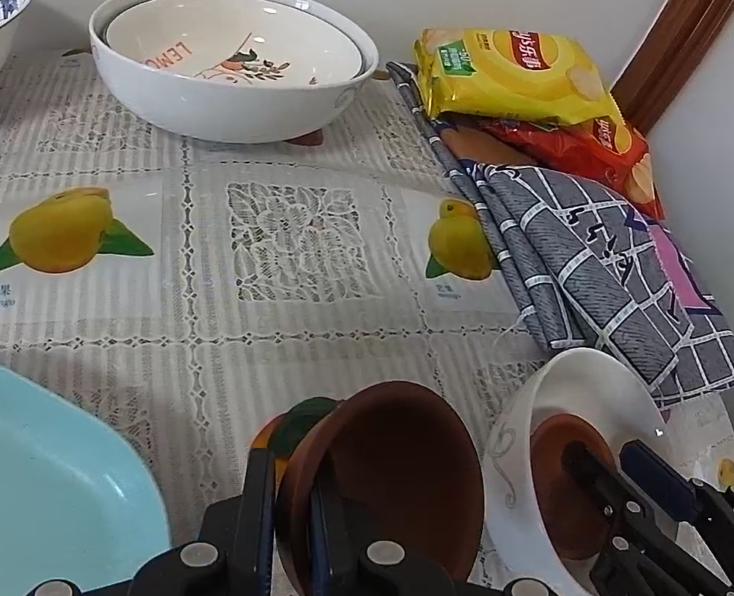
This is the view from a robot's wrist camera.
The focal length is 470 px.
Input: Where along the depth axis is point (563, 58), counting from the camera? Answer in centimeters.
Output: Roughly 35.7 centimeters.
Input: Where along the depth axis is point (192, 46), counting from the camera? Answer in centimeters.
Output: Roughly 31.9 centimeters.
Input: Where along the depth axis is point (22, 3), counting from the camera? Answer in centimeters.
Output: Roughly 20.0 centimeters.
